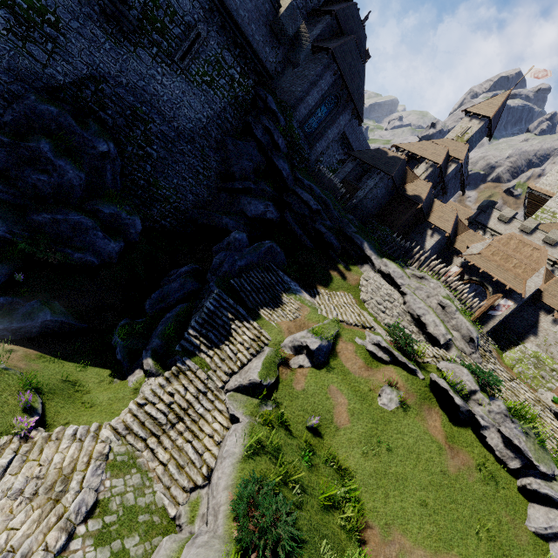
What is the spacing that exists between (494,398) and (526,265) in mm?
17653

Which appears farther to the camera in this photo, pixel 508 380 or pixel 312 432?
pixel 508 380

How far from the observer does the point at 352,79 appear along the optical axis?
919 inches

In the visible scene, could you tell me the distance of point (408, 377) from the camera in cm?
1449

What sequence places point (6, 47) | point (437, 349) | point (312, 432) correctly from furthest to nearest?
point (437, 349), point (6, 47), point (312, 432)

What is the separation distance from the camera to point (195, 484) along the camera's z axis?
9.40m

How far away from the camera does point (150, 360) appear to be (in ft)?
38.8

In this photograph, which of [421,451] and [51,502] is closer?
[51,502]

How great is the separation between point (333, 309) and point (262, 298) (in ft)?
17.2

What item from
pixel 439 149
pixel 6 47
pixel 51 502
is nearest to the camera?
pixel 51 502

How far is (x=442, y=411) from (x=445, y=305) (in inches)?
358

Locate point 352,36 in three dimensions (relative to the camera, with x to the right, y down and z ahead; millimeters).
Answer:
(5925, -19528, 22438)

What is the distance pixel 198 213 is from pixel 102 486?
18.1 meters

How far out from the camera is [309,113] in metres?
23.1

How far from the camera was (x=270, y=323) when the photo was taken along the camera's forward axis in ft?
52.5

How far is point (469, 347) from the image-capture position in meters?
19.5

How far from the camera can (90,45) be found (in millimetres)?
14656

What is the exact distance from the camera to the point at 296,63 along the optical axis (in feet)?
65.3

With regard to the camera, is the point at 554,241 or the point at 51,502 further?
the point at 554,241

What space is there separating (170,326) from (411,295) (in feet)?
56.4

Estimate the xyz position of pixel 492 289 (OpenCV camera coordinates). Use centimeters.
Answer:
(1977, 93, 2588)

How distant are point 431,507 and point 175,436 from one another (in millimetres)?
9927

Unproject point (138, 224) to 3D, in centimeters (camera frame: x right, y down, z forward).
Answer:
(-895, -346, 1773)
